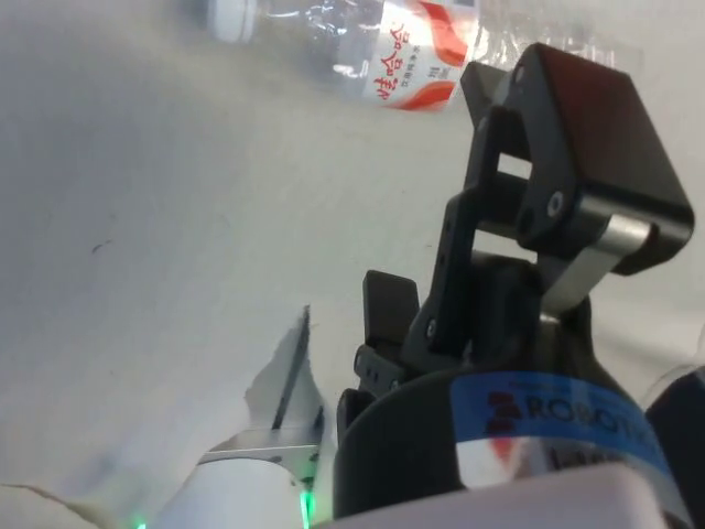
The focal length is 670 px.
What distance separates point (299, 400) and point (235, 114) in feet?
0.955

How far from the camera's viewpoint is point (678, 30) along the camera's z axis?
414 millimetres

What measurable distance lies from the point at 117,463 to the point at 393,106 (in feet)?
1.375

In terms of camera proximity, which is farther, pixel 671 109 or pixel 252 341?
pixel 252 341

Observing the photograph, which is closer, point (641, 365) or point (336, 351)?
point (336, 351)

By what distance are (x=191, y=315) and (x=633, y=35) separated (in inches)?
13.62

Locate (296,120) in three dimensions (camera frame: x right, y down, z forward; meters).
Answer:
(-0.034, -0.092, 0.397)

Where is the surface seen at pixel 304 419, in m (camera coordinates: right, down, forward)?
(-0.046, 0.131, 0.615)

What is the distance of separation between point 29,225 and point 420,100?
245mm

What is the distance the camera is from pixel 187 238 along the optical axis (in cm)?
44.0

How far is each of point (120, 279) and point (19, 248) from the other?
64 millimetres

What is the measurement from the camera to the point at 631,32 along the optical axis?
0.408 m

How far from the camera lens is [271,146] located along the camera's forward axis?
1.329 feet

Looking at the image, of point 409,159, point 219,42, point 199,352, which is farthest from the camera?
point 199,352

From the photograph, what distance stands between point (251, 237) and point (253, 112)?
0.307 ft

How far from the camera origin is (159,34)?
0.345 metres

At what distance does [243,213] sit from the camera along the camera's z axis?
1.429ft

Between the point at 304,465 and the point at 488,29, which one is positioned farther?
the point at 304,465

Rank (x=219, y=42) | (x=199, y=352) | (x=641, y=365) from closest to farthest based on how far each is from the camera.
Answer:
(x=219, y=42)
(x=199, y=352)
(x=641, y=365)

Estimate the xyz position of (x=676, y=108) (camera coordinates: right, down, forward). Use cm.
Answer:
(21.7, -11.3, 45.6)

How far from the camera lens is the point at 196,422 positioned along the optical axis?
57.2cm

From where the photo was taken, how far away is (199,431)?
1.902ft

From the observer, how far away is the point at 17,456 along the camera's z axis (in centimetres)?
55.3
